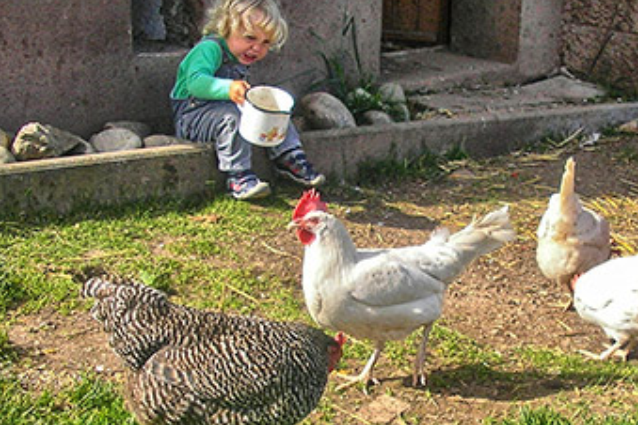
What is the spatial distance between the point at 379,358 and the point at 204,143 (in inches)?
79.7

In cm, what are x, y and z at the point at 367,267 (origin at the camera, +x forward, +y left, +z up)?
(436, -18, -21)

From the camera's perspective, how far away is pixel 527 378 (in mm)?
4640

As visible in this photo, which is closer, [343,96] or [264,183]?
[264,183]

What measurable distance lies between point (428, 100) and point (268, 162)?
1863 millimetres

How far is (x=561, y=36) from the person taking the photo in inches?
353

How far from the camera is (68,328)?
4760 mm

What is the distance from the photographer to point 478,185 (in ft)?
22.9

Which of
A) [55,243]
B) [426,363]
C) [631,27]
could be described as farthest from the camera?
[631,27]

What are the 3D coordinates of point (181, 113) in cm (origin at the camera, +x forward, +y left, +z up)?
(652, 75, 54)

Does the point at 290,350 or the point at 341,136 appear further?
the point at 341,136

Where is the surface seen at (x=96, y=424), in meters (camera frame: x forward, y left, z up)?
(3.80, 0.71, -0.68)

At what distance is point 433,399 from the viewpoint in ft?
14.5

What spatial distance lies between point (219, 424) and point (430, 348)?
160 centimetres

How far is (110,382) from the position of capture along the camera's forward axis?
13.9 feet

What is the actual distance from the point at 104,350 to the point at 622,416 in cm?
197

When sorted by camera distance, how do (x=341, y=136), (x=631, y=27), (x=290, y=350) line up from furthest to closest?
(x=631, y=27), (x=341, y=136), (x=290, y=350)

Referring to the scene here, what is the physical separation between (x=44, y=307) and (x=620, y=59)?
5.28 m

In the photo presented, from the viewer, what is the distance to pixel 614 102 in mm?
8413

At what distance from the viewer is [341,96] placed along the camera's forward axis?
7588mm

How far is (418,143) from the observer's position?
23.6 ft

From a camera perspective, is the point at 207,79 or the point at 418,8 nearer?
the point at 207,79

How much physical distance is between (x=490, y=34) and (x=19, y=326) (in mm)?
5134
